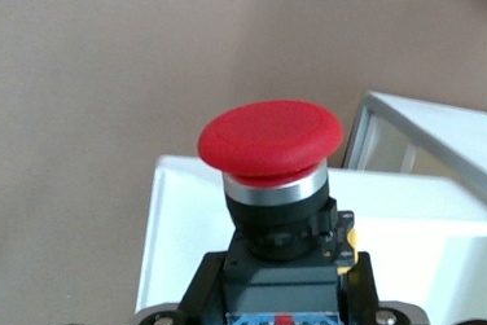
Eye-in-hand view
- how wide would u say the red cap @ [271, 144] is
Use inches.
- Roughly 1.6 inches.
